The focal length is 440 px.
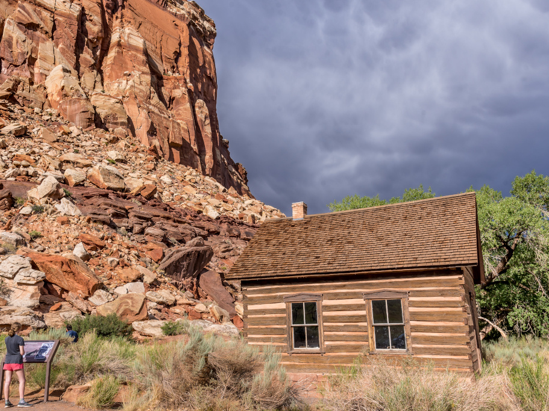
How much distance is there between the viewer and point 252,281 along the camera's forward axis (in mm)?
13183

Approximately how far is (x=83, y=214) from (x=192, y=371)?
1850cm

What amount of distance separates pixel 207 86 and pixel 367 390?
188 ft

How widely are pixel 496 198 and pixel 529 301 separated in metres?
9.13

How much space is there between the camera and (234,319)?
67.6 feet

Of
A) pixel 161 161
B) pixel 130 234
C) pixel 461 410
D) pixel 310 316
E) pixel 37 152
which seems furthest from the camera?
pixel 161 161

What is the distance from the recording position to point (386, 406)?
23.8 feet

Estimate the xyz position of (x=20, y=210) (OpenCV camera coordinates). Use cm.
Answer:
(-1358, 29, 2256)

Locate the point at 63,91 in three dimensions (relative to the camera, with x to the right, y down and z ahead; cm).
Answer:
(-1921, -1041, 3879)

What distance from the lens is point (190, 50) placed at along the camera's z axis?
56850 mm

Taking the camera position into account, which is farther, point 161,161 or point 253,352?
point 161,161

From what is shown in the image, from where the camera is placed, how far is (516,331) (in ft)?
63.6

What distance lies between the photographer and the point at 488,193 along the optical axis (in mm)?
26878

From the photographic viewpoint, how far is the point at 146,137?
43065 mm

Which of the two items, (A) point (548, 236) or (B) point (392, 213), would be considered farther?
(A) point (548, 236)

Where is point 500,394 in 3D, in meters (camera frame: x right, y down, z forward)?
(3.60, 3.03, 7.17)

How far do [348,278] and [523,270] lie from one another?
10.7 m

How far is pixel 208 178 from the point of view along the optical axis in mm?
46170

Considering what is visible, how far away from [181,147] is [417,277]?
3931 cm

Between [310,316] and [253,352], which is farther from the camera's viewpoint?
[310,316]

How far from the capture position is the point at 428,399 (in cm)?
694

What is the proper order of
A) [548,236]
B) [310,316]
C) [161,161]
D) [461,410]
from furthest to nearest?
[161,161]
[548,236]
[310,316]
[461,410]

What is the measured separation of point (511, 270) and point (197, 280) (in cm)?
1485
